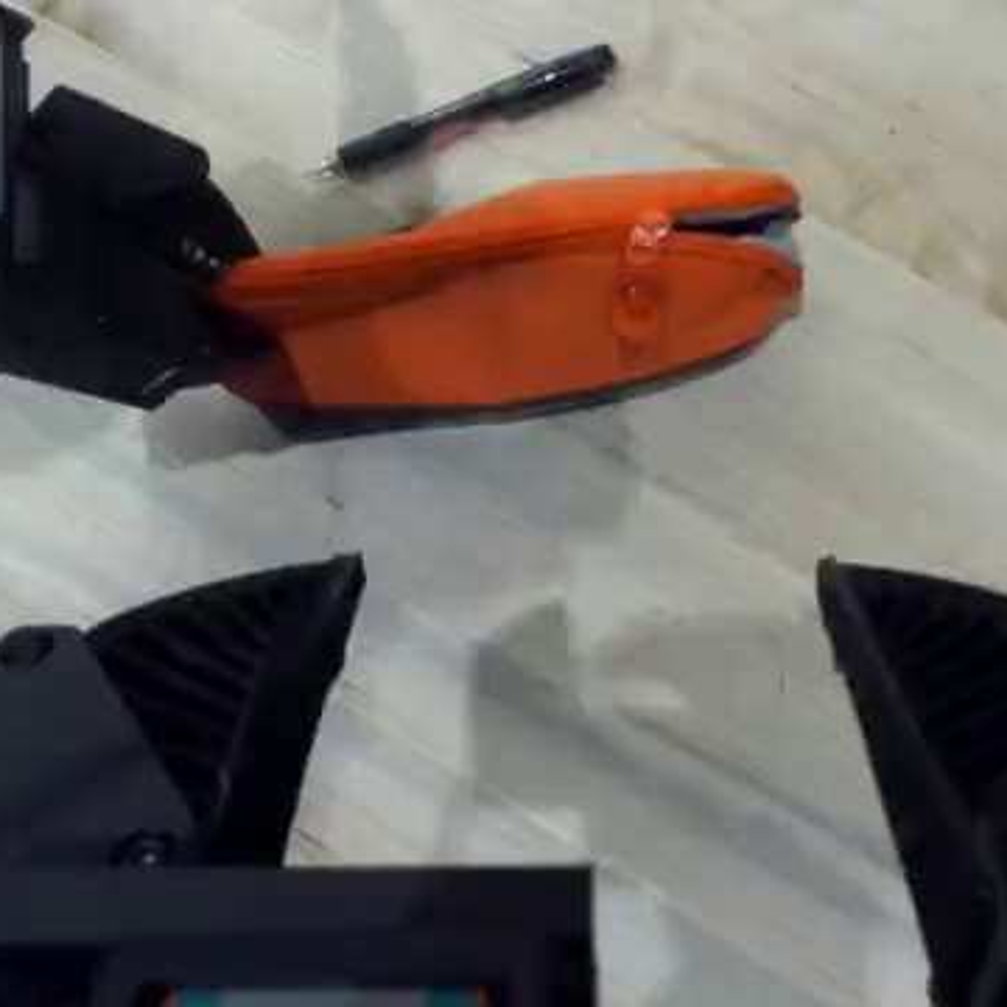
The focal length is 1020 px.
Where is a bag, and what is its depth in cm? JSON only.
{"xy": [510, 295], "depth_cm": 36.1}
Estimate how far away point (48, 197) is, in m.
0.288
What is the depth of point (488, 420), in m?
0.439
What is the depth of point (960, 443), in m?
0.434
